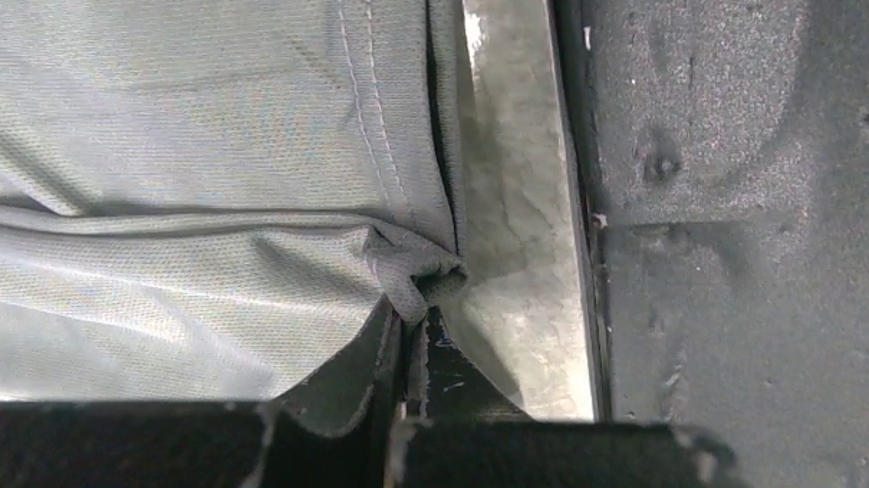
What's the remaining forward stroke to the grey cloth @ (220,162)?
=> 2.6 cm
What lateral offset separates the grey cloth @ (220,162) from the gripper's fingertips?
=> left 5.0 cm
